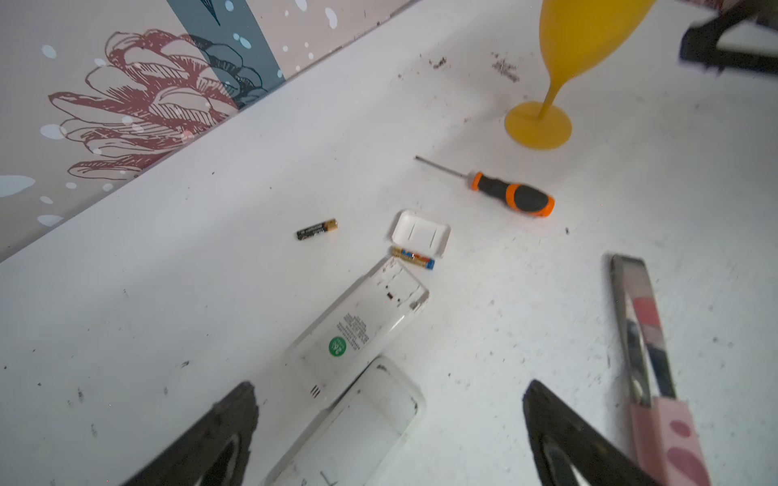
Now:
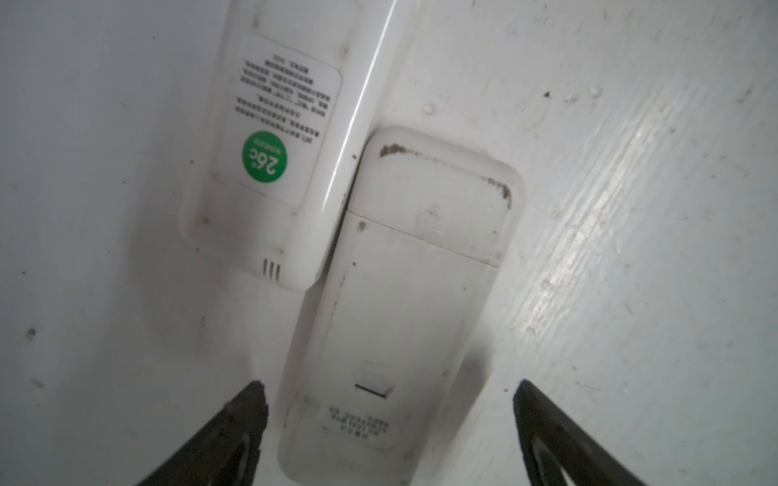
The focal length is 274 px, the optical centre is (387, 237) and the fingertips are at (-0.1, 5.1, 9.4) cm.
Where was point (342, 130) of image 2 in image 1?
[368, 351]
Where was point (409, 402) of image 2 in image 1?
out of view
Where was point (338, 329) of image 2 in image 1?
[327, 435]
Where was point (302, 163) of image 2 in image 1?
[349, 355]
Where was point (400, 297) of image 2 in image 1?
[360, 433]
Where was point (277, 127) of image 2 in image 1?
[347, 339]
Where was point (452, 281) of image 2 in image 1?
[382, 436]
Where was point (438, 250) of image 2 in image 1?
[382, 418]
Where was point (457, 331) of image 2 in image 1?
[376, 465]
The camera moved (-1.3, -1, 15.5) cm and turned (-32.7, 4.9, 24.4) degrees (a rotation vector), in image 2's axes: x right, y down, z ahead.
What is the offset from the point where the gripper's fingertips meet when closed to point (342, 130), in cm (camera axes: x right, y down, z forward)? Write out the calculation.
In image 1: (368, 351)
Lens distortion: small, but non-square pixels can throw off triangulation
Depth ≈ 8.5 cm
Right of the camera ≈ -1.4 cm
Down from the camera ≈ -3.1 cm
Offset = (right, down, depth) - fingertips = (-1.4, -3.1, 8.5) - (-0.1, 5.1, 9.4) = (-1.3, -8.2, -0.9) cm
Between the fingers? no
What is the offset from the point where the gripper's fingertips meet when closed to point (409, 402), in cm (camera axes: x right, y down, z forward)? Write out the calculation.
In image 1: out of view, so can't triangulate
Depth ≈ 10.0 cm
Right of the camera ≈ 0.8 cm
Down from the camera ≈ 5.7 cm
Offset = (right, down, depth) - fingertips = (0.8, 5.7, 10.0) - (-0.1, 5.1, 9.4) = (0.9, 0.6, 0.6) cm
Between the fingers? yes
